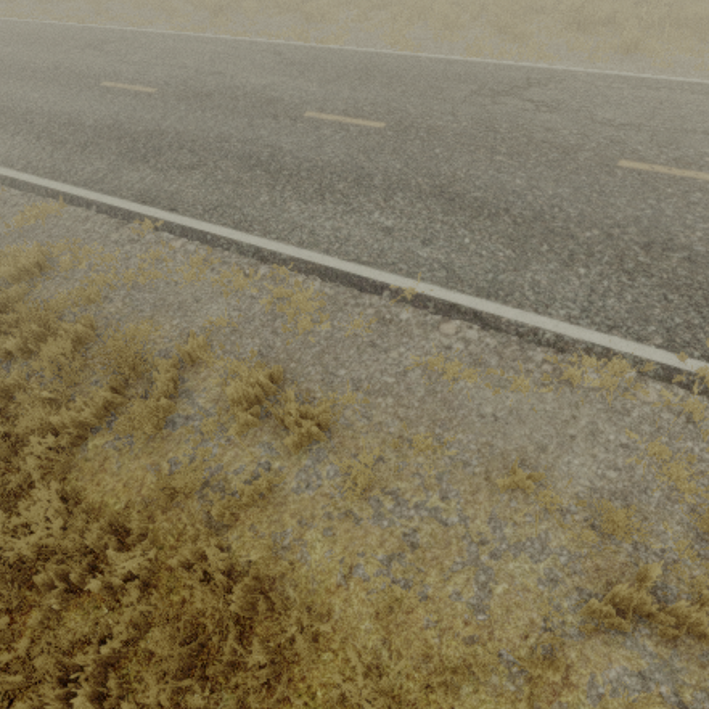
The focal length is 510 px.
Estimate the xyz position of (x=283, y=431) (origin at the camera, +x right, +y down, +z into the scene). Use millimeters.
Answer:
(-771, 871, 5652)

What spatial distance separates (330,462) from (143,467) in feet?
6.84

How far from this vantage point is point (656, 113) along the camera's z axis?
29.2 ft

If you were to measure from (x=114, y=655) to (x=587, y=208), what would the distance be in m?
7.66

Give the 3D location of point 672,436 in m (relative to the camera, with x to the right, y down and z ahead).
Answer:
(3.19, 0.83, 4.99)

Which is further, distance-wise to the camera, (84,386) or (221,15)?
(221,15)

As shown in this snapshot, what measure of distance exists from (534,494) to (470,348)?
1.97 metres

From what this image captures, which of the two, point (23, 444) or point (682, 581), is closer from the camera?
point (682, 581)

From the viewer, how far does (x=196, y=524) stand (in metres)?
5.14

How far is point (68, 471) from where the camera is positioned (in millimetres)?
5849

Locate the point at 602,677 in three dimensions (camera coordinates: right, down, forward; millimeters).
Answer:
(1900, 2484, 3703)

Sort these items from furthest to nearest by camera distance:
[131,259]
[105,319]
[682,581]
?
[131,259], [105,319], [682,581]

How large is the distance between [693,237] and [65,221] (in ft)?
32.1

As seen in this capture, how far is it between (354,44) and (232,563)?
13.2 m

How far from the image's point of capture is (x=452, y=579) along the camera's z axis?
4340mm

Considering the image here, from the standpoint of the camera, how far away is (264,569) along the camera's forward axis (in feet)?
15.5

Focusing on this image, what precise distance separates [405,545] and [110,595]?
282cm

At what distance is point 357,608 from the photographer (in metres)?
4.37

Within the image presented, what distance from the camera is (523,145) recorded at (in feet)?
28.3

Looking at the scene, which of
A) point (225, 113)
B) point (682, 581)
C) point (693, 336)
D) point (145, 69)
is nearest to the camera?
point (682, 581)

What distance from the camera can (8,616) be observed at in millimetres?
4825

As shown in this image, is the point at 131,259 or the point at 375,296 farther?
the point at 131,259

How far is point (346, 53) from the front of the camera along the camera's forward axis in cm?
1269
